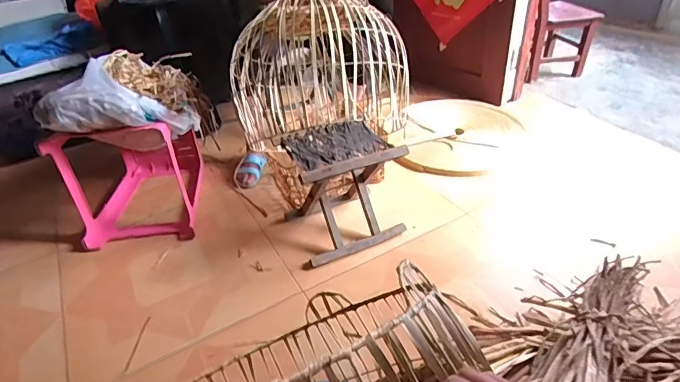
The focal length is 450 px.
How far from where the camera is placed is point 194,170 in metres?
1.695

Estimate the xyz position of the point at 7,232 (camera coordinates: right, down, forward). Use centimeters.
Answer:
(-107.4, 13.3, 145.4)

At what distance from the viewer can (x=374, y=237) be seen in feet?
4.401

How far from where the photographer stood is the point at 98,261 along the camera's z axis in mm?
1357

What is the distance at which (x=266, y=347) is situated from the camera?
821 millimetres

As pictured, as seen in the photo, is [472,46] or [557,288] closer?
[557,288]

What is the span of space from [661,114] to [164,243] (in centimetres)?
198.9

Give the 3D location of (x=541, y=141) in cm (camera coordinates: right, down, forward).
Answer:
(81.0, -19.7, 180.6)

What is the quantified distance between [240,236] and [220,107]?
0.909 m

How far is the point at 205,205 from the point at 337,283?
1.884 ft

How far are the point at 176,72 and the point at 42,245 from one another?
725 millimetres

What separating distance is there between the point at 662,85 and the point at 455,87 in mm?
944

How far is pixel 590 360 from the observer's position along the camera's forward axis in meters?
0.834

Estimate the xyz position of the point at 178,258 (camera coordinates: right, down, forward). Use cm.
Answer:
(-48.7, 20.2, 135.5)

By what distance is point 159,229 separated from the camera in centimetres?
145.8

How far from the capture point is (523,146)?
5.942 ft

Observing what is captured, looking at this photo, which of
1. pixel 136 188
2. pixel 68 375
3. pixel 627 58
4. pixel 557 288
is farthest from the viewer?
pixel 627 58

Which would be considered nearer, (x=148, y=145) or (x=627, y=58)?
(x=148, y=145)

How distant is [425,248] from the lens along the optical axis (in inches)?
51.95

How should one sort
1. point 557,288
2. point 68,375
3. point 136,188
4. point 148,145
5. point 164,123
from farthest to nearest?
point 136,188, point 148,145, point 164,123, point 557,288, point 68,375

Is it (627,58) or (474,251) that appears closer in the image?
(474,251)

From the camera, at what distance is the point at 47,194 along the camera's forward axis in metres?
1.534

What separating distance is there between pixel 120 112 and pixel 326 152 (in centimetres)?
56.2
